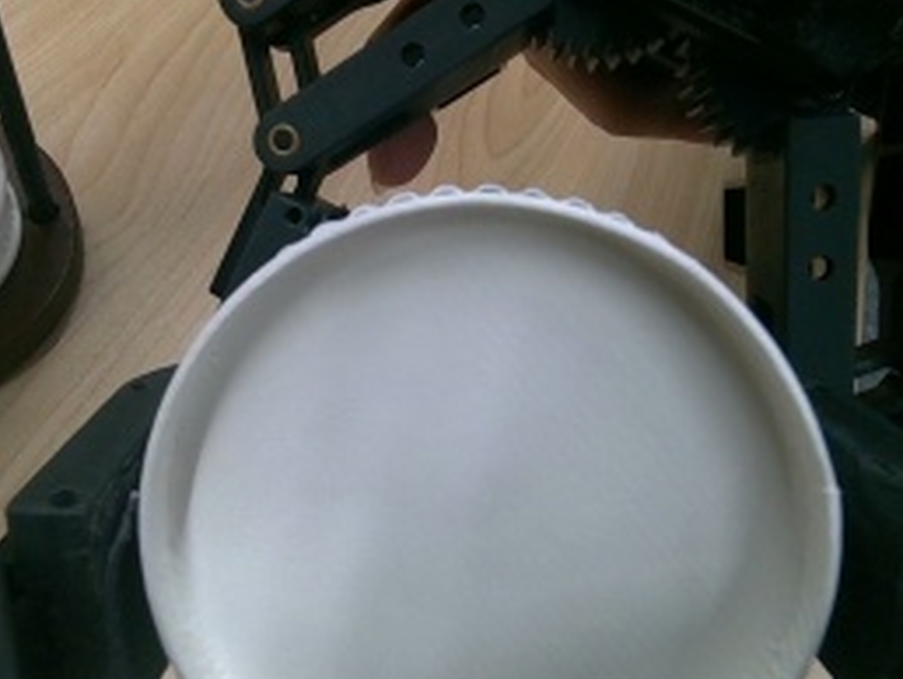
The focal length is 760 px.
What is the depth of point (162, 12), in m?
0.279
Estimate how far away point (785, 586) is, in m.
0.069
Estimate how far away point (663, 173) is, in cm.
27.2
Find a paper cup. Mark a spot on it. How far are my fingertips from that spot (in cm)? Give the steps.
Where the fingertips would meet: at (454, 418), depth ≈ 11.4 cm
Paper cup: at (488, 491), depth ≈ 7.2 cm
Forward = object depth − fingertip depth = 7.2 − 11.4 = -4.2 cm
Right of the fingertips ≈ 0.0 cm
Down from the fingertips ≈ 0.4 cm
Straight-line distance = √(forward² + right² + down²) = √((-4.2)² + 0.0² + 0.4²) = 4.2 cm
